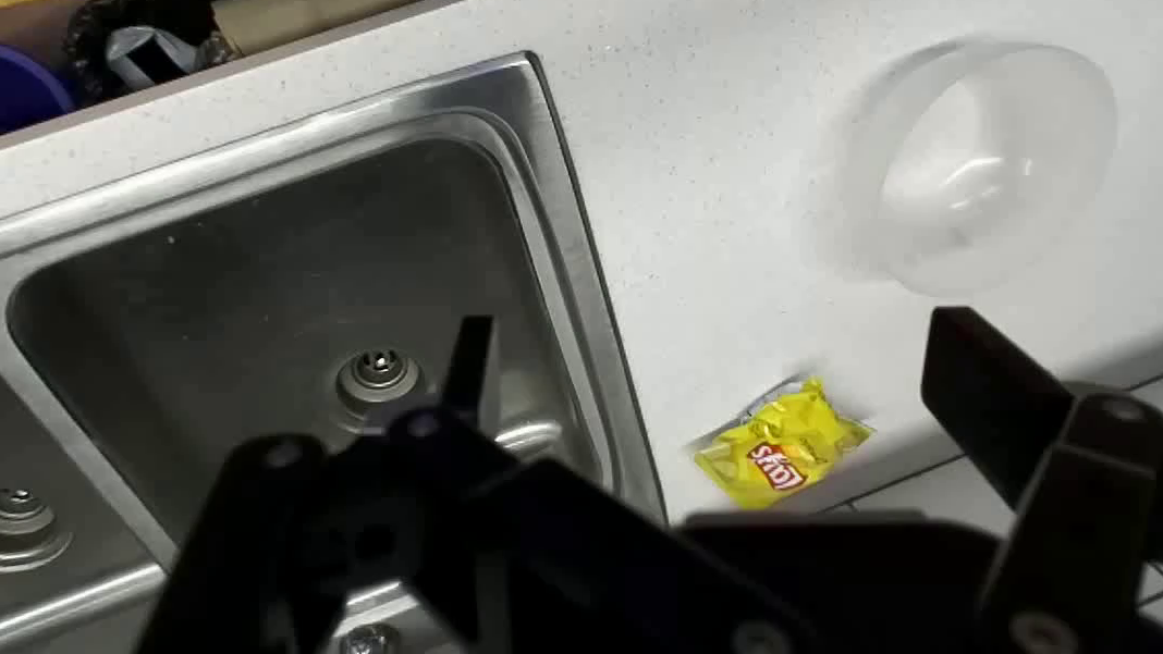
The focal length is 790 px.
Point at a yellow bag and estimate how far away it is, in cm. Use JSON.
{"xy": [775, 454], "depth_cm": 73.3}
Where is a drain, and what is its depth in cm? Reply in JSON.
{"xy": [5, 532], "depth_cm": 78.9}
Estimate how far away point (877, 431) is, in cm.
81.9
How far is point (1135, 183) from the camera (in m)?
0.74
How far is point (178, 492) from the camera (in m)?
0.69
